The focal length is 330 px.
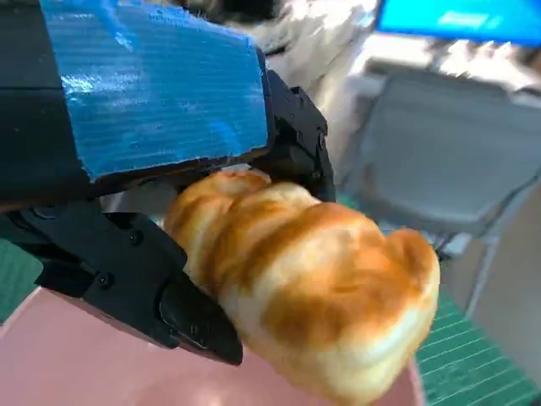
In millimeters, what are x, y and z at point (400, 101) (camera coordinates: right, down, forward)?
(346, -273, 873)

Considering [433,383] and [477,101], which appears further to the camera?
[477,101]

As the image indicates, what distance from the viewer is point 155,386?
8.59 inches

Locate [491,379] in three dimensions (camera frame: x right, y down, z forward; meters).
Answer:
(0.179, 0.140, 0.264)

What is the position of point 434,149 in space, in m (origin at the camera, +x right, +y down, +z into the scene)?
(0.465, -0.158, 0.930)

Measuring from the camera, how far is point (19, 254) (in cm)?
31.9

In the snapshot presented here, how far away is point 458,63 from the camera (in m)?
1.162

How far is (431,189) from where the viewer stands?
1003 mm

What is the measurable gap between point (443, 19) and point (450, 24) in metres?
0.027

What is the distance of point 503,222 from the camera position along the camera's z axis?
1038mm

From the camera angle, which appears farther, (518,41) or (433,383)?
(518,41)

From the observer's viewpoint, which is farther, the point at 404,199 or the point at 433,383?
the point at 404,199

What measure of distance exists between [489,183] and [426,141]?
9.29 inches

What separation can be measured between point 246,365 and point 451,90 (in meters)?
0.867

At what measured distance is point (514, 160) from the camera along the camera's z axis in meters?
0.894

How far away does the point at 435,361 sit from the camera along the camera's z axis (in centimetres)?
27.2

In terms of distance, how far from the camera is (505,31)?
3.362ft

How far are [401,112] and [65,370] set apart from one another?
0.917m

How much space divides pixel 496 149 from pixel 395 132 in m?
0.270

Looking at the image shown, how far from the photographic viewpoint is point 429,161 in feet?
3.125

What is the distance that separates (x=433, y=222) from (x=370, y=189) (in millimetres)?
238
